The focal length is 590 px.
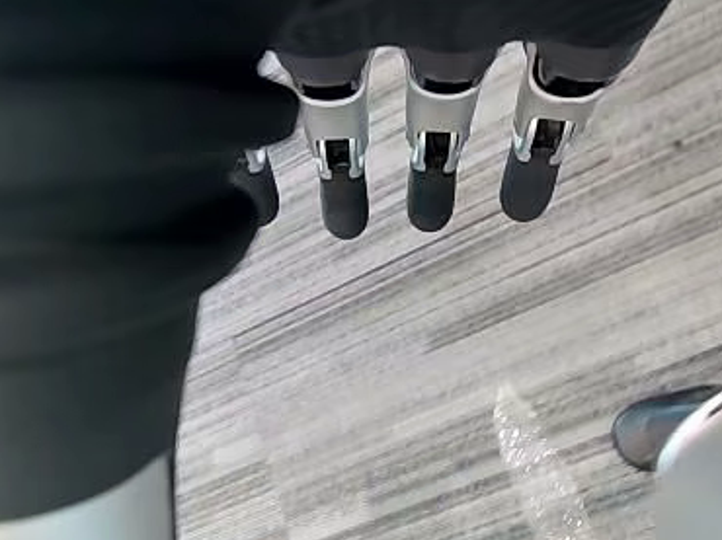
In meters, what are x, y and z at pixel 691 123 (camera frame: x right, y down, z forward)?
(0.301, -0.133, 0.522)

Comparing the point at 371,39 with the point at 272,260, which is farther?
the point at 272,260

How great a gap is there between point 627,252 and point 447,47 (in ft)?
1.612

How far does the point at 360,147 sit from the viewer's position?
16.2 centimetres

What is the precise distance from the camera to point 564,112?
141mm

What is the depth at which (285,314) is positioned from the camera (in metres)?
0.668

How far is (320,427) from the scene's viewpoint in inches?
25.10

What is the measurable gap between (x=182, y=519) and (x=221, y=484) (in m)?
0.064

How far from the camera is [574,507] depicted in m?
0.540

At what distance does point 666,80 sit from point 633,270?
0.590 feet

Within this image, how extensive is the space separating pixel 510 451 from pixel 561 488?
0.056 metres

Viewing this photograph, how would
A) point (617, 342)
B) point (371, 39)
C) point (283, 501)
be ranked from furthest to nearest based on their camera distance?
1. point (283, 501)
2. point (617, 342)
3. point (371, 39)

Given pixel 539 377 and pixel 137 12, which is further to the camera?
pixel 539 377

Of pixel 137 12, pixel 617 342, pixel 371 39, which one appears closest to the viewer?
pixel 137 12

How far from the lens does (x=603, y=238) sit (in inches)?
21.15

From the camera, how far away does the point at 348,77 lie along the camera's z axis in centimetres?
13.2

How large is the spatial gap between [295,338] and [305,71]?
0.556m

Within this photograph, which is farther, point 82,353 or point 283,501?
point 283,501

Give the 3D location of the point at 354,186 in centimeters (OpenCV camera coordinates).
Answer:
(-0.1, -2.4, 17.3)

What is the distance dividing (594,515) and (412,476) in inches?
6.86

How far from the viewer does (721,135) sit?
51.1cm

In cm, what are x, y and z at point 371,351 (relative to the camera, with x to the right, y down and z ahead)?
(1.3, 8.8, 62.7)

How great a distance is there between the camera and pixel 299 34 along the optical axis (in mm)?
79
